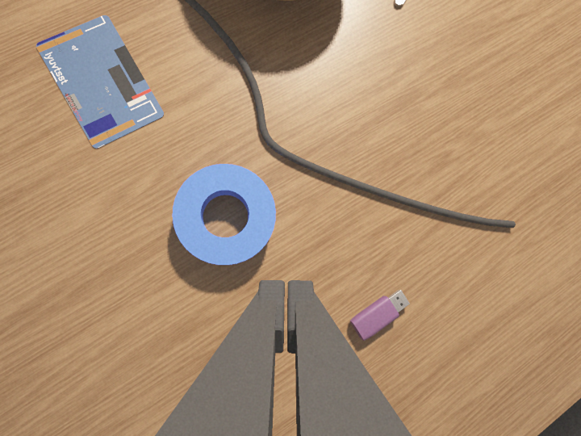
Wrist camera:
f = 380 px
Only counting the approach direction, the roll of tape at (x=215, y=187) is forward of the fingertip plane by 0.133 m.
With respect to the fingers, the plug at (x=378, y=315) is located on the right.
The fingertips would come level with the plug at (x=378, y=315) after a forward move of 0.110 m.
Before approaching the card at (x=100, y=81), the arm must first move 0.133 m to the left and 0.054 m up.
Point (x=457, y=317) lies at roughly 0.286 m from the camera.
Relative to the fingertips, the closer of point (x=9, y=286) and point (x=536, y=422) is point (x=9, y=286).
